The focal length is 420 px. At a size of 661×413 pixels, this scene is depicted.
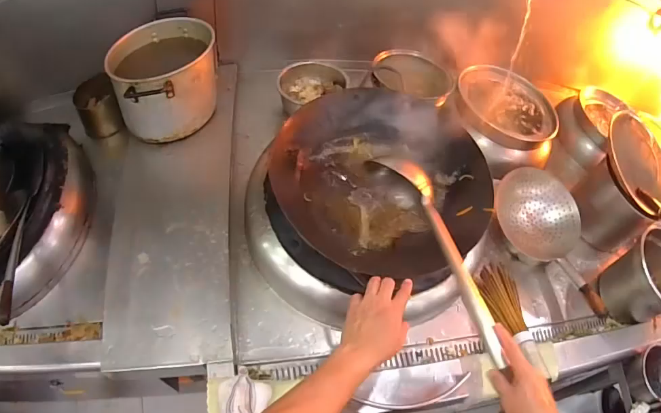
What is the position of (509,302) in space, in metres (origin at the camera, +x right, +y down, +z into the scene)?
(0.382, 0.199, 0.819)

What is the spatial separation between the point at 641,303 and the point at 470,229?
1.618 ft

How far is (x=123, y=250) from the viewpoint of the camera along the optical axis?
33.05 inches

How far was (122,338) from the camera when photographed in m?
0.73

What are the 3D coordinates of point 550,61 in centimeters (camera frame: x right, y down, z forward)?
(91.7, -67.6, 155.8)

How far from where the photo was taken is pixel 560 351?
818 millimetres

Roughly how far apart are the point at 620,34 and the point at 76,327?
2.05m

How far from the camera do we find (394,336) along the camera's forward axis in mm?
550

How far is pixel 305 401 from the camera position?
1.463 ft

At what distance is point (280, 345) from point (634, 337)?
0.91 m

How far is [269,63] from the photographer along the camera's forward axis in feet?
4.07

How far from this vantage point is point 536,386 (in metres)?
0.44

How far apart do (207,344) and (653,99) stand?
181.2cm

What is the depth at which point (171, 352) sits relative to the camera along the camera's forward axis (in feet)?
2.38

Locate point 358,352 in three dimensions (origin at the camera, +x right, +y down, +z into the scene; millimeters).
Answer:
(35, 188, 513)

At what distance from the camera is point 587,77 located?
4.941 ft

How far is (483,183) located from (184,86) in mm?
702
